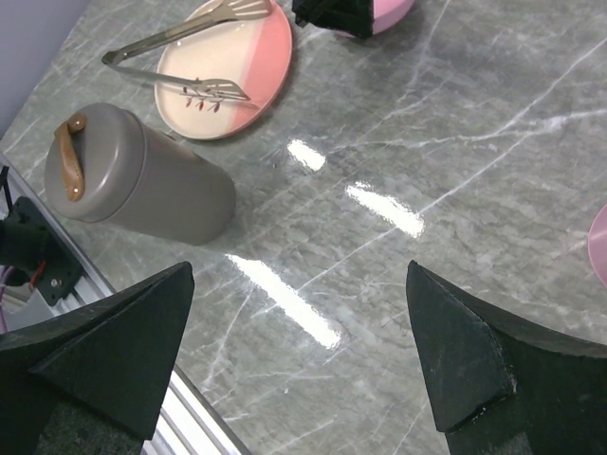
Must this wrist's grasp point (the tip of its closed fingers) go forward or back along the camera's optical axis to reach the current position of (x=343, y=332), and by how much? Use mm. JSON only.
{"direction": "forward", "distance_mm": 219}

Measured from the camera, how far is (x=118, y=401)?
0.306 feet

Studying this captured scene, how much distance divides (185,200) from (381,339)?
235 millimetres

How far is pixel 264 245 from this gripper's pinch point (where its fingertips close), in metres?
0.276

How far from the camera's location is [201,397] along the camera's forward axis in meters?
0.412

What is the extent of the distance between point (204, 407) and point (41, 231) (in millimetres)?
361

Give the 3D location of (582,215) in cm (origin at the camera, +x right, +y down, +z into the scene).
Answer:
(23.2, -0.8, 31.5)

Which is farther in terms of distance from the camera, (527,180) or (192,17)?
(192,17)

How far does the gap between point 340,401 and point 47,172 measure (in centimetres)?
34.3

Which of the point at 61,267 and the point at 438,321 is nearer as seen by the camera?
the point at 438,321

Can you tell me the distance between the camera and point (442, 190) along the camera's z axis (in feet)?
1.187

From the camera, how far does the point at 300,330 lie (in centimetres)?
38.6

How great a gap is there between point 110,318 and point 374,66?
0.400 meters

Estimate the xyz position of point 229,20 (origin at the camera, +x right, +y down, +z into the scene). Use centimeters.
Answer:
(-10.9, -27.5, 49.7)

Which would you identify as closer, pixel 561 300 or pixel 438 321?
pixel 438 321

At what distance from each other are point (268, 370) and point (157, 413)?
28.7 centimetres

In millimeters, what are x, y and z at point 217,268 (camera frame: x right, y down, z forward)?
(-109, 51, 437)

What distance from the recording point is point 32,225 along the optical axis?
21.71 inches

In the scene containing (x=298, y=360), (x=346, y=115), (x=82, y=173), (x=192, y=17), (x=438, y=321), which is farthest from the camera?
(x=192, y=17)

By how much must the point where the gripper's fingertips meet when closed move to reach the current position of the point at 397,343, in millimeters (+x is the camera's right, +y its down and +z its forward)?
(87, 92, 199)

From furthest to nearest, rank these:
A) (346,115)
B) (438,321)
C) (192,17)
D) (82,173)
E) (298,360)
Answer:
(192,17) > (346,115) > (298,360) > (82,173) > (438,321)

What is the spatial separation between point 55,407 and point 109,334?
0.020 meters

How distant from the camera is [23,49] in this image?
640mm

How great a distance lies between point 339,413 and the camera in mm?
355

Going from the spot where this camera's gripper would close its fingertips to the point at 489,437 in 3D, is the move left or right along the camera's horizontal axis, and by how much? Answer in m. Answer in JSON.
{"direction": "right", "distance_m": 0.044}

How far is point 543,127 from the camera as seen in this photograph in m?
0.340

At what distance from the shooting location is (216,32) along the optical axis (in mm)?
504
